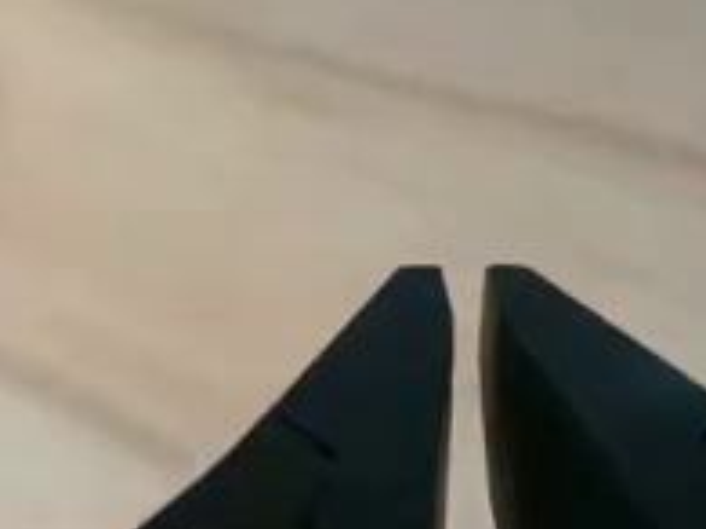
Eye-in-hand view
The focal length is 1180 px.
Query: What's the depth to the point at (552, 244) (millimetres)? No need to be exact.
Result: Depth: 175 mm.
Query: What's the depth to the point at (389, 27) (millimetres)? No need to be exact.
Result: Depth: 204 mm.
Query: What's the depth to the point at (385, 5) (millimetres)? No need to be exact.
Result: Depth: 207 mm.
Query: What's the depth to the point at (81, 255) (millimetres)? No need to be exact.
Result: Depth: 200 mm.
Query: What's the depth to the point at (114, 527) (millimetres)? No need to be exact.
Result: Depth: 175 mm.
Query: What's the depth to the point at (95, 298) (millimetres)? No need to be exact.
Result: Depth: 195 mm.
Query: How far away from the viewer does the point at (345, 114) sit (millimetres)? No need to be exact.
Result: Looks like 198 mm.
